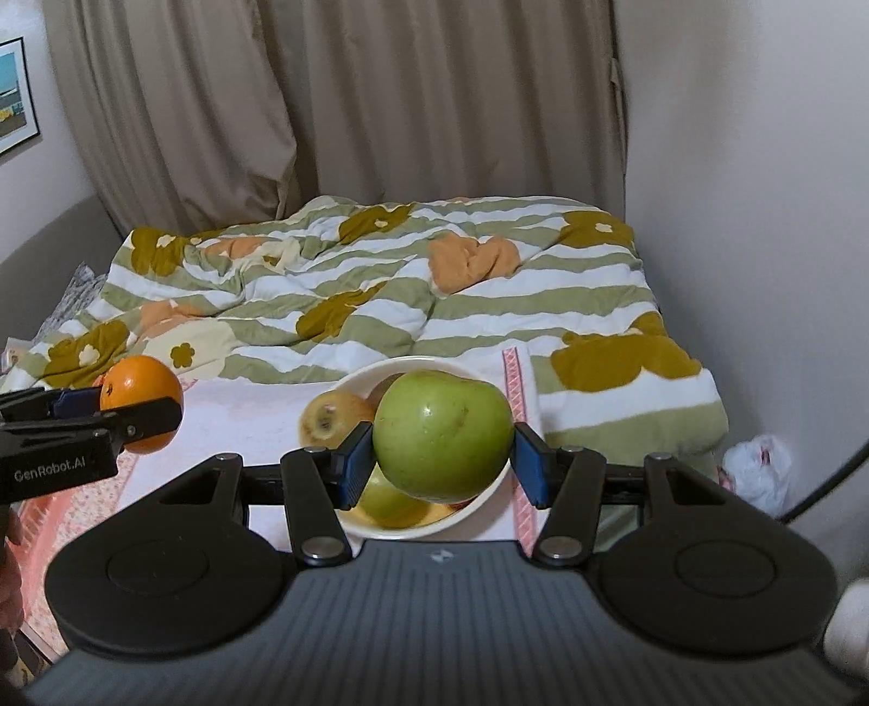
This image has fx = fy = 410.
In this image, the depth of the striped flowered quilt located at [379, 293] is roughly 86.1 centimeters.
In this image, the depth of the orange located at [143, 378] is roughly 17.8 centimeters.
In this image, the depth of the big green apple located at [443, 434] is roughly 11.7 centimeters.
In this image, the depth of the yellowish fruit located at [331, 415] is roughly 32.8 centimeters.
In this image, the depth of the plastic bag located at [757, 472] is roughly 51.1 centimeters.
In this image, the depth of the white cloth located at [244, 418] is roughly 43.2 centimeters.
